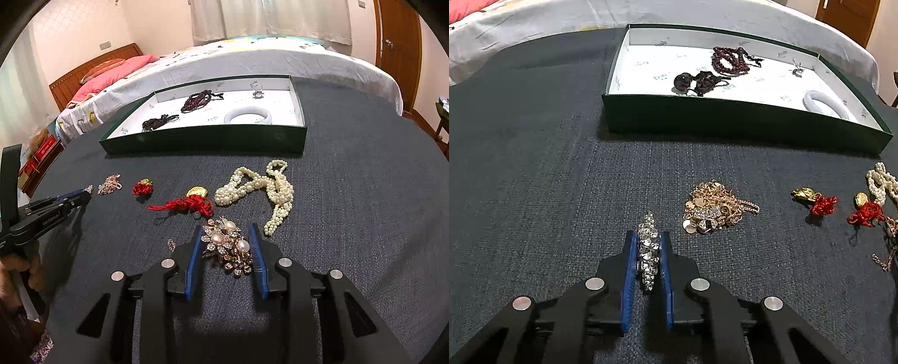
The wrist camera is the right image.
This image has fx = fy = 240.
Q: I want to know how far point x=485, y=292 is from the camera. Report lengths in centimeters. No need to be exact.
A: About 9 centimeters.
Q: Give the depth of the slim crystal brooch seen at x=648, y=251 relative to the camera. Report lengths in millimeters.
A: About 117 millimeters.
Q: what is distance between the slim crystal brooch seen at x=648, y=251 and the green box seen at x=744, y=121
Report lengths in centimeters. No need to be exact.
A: About 12 centimeters.
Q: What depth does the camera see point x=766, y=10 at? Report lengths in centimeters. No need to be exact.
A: About 40 centimeters.
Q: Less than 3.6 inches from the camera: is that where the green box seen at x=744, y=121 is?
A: No.
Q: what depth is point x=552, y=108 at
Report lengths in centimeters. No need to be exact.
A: About 20 centimeters.
